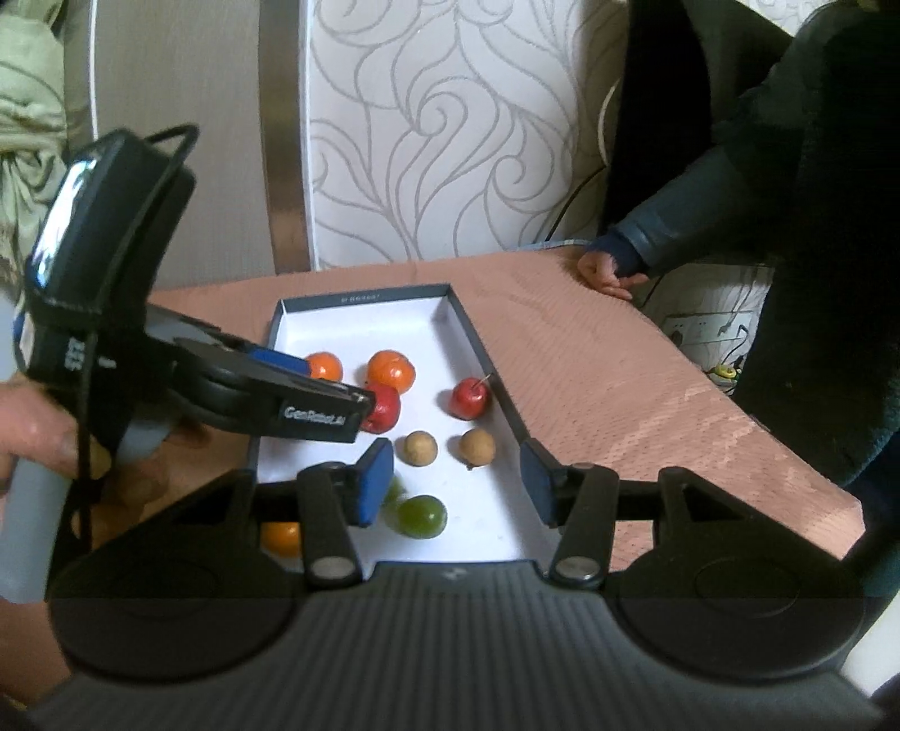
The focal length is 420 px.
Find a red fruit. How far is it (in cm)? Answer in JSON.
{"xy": [470, 399], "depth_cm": 30.8}
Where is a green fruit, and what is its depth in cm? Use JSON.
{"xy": [423, 514], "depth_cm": 22.4}
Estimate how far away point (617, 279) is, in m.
0.512
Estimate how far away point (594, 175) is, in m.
0.612
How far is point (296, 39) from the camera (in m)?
0.401
